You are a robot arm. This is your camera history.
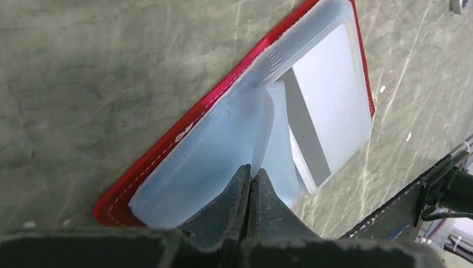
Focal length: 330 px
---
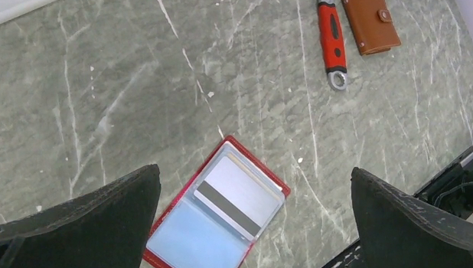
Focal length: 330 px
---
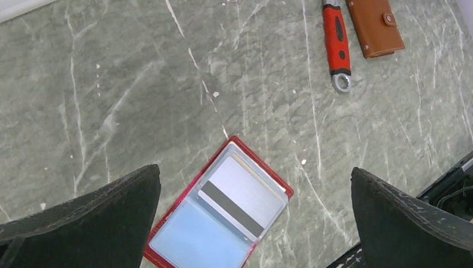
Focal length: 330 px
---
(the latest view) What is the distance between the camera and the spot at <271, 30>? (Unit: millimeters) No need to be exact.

447

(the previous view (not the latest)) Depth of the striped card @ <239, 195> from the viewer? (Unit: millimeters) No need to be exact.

369

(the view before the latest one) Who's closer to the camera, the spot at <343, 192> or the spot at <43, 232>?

spot at <43, 232>

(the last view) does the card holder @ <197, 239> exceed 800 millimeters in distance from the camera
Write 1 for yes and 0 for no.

0

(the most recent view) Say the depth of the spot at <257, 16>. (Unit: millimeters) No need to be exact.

443

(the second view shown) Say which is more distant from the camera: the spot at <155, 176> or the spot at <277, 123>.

spot at <277, 123>

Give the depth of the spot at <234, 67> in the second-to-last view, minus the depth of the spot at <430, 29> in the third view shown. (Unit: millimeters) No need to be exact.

-172

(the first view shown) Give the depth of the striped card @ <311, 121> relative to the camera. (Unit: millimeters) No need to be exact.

164

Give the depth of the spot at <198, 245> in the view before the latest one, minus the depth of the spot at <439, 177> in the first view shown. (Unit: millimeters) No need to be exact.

-89

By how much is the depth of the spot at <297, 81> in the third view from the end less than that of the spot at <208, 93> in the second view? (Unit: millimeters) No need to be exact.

249

